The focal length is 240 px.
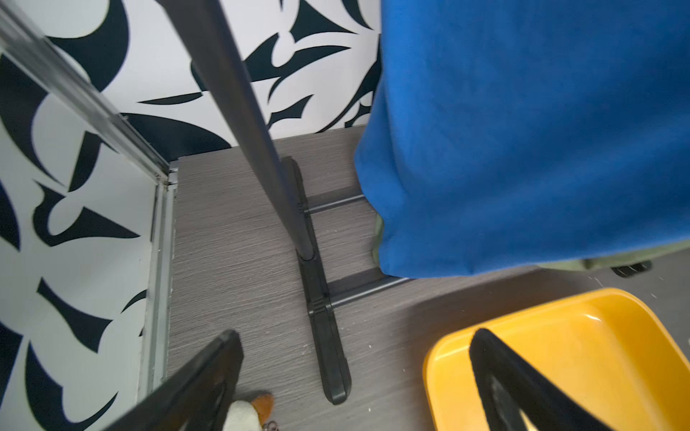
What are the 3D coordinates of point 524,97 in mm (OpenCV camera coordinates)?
(132, -79, 185)

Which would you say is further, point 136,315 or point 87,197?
point 136,315

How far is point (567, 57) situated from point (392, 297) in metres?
0.344

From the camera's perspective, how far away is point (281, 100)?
483 millimetres

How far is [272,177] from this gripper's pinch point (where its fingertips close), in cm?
13.3

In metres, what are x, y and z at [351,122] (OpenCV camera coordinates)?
(-0.001, -0.193, 0.586)

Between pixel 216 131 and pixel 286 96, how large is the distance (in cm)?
16.2

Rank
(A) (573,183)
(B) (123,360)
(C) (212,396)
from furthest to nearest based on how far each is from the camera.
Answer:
(B) (123,360) > (A) (573,183) > (C) (212,396)

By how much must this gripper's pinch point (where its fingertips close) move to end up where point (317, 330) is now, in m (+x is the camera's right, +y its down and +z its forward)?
(-0.048, 0.112, 0.245)

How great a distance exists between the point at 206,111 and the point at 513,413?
550mm

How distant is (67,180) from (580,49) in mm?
570

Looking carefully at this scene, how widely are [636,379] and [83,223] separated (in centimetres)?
83.5

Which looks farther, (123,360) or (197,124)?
(197,124)

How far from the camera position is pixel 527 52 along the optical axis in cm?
17.3

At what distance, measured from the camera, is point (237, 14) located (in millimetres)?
347

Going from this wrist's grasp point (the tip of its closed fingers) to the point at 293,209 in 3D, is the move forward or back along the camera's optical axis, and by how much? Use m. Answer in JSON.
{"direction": "forward", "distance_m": 0.148}

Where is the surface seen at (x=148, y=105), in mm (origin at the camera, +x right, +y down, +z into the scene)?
(-347, -162, 410)

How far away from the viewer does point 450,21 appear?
0.213 meters

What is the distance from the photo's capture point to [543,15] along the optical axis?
158 millimetres

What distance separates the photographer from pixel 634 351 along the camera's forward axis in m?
0.357

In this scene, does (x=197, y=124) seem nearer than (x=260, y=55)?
No

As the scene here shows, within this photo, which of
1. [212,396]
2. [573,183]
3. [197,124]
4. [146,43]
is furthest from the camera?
[197,124]

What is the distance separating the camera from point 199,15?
92 millimetres

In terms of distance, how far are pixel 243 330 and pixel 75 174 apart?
0.322 meters

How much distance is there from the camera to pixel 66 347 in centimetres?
29.6

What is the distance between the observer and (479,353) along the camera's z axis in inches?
3.35

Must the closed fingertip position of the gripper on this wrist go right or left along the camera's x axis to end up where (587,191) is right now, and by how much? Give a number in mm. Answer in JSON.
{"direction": "right", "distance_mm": 161}
